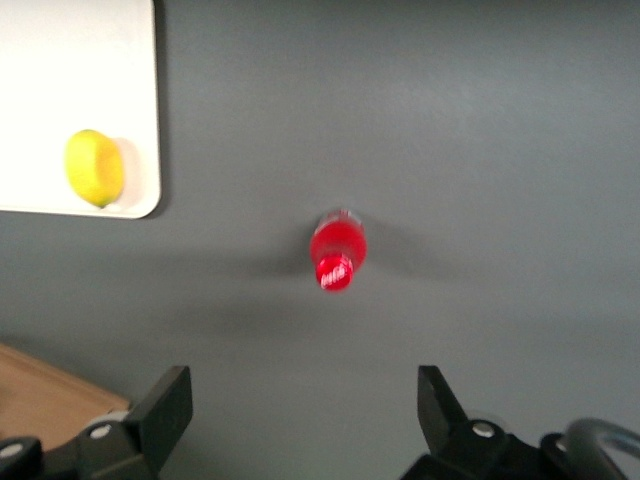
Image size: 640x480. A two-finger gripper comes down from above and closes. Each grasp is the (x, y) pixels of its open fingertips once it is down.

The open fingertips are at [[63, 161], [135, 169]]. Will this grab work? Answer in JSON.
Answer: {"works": true}

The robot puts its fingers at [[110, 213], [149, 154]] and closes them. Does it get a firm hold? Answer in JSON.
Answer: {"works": false, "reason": "slips"}

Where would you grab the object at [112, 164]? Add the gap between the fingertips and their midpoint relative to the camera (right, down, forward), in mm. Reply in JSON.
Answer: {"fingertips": [[69, 193], [139, 184]], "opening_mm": 86, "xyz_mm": [-253, -59, 438]}

